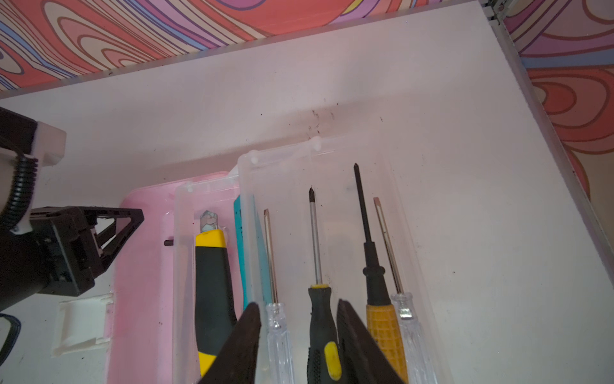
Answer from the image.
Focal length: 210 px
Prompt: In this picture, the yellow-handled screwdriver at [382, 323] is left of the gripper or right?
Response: Right.

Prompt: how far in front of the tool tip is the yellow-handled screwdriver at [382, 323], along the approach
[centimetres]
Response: 3.0 cm.

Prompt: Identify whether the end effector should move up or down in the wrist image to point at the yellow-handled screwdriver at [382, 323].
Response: Down.

